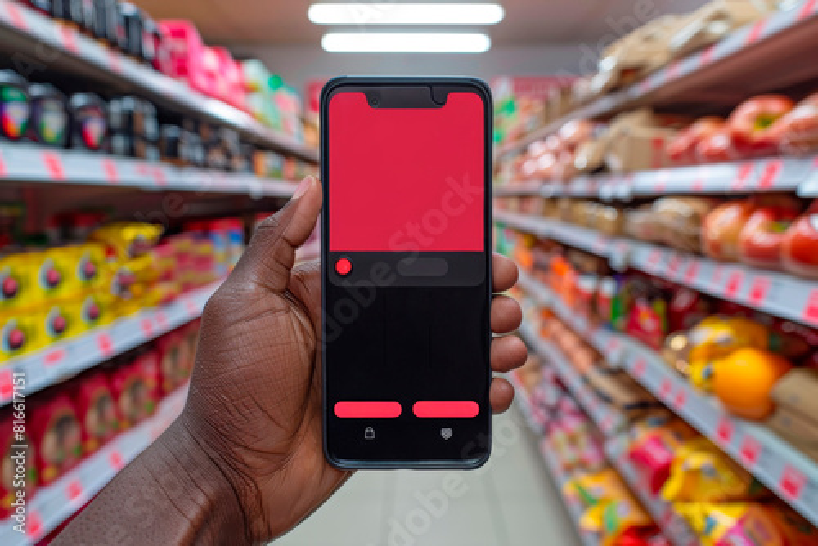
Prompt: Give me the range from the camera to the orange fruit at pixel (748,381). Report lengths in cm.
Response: Around 111.9cm.

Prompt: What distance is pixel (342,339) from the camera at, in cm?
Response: Depth: 86.4cm.

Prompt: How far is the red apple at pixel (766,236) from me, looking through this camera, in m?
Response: I'd estimate 1.116m.

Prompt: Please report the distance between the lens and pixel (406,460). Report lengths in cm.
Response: About 85.7cm from the camera.

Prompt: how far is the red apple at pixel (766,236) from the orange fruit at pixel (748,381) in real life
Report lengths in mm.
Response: ~198mm

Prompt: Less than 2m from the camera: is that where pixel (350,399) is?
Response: yes

